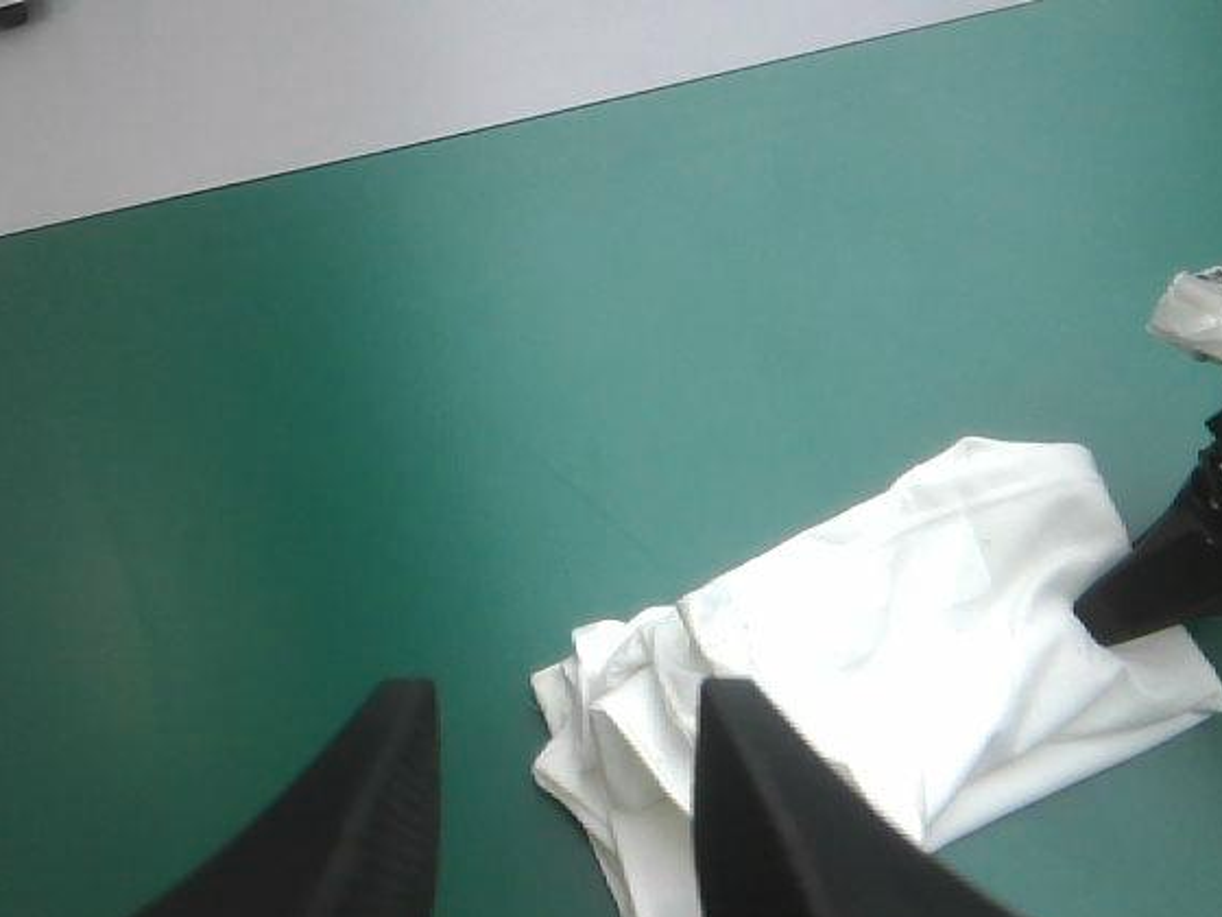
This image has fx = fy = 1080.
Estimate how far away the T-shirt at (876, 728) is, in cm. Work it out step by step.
Actual size: about 14.1 cm
Edges: (784, 542), (937, 849)
Size in pixels = sqrt((937 - 784)^2 + (849 - 542)^2) = 343 px
Depth = focal length * actual size / size in pixels = 1080 * 14.1 / 343 = 44.4 cm
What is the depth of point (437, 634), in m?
0.49
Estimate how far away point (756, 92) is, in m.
0.64
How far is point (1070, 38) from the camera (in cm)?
64.5
